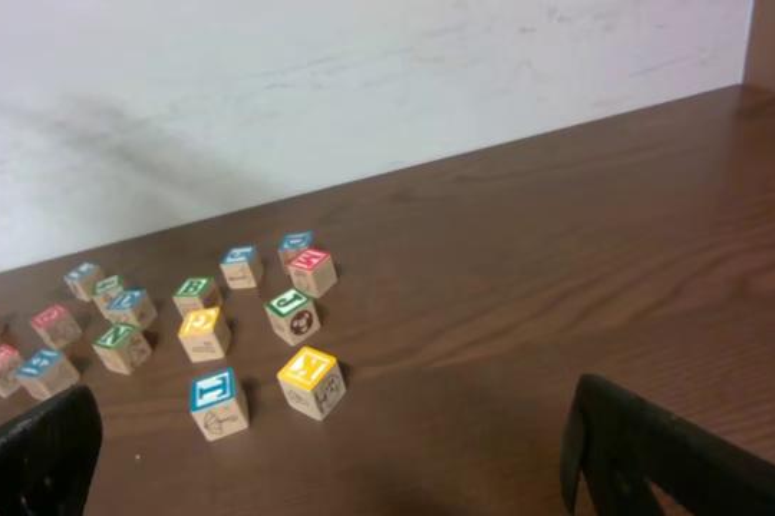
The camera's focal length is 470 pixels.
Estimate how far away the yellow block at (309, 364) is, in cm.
31.7
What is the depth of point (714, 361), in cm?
26.8
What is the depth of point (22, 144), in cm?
56.8
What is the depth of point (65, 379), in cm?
38.7
